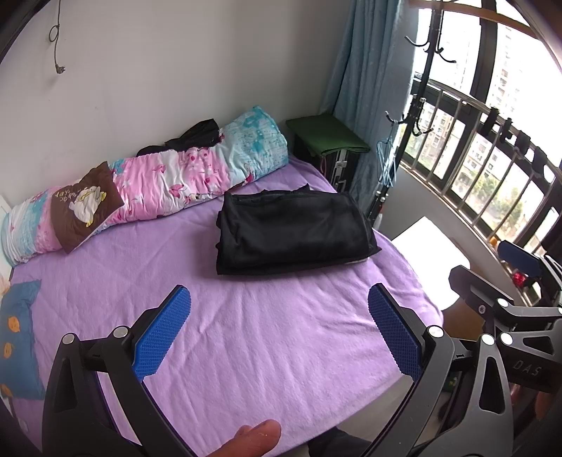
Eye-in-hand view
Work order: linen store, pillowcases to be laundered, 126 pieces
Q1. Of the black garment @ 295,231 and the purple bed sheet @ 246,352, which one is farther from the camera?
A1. the black garment

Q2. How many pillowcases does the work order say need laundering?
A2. The work order lists 126 pieces.

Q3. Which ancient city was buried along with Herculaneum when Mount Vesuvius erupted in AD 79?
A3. Pompeii was buried by that eruption.

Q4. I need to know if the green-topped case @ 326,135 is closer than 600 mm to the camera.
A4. no

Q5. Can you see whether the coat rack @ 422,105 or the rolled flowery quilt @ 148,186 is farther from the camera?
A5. the rolled flowery quilt

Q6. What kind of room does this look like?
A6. It looks like a bedroom with a large bed beside a window.

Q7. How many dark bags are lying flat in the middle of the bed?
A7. Just one

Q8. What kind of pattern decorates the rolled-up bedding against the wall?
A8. Floral

